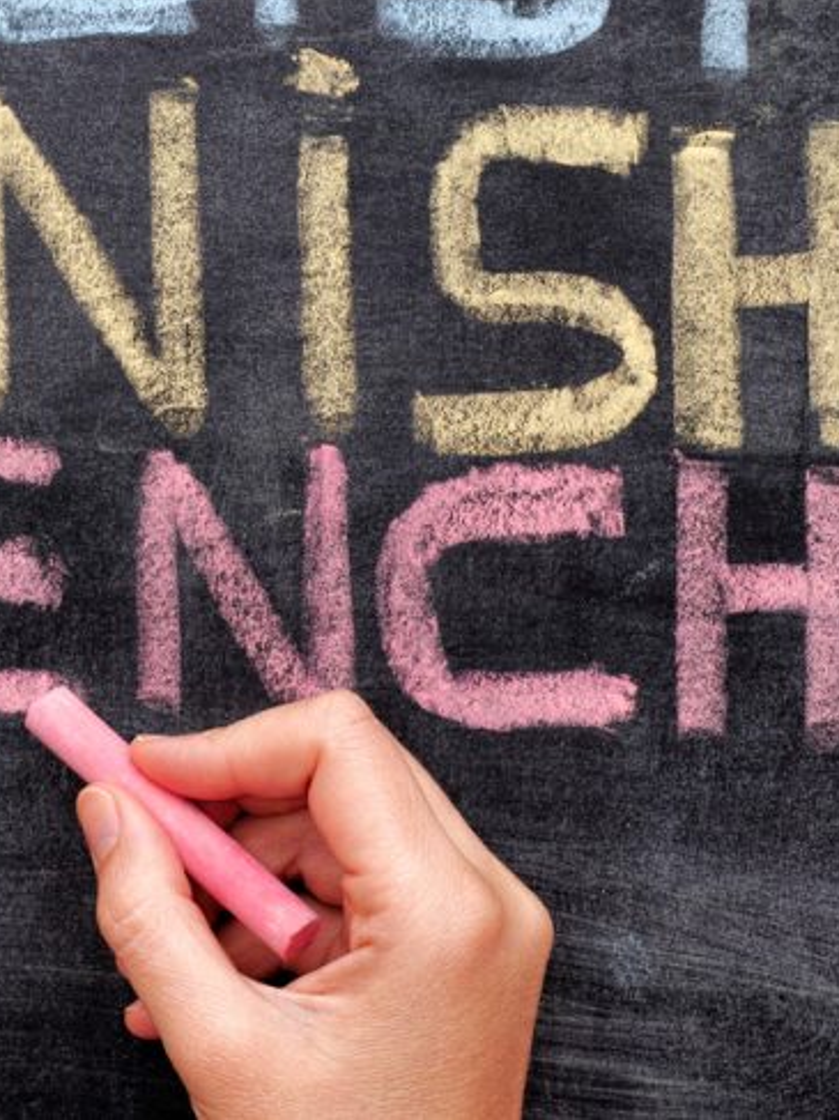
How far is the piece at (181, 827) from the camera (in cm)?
104.5
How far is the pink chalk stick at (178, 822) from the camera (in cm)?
104.5
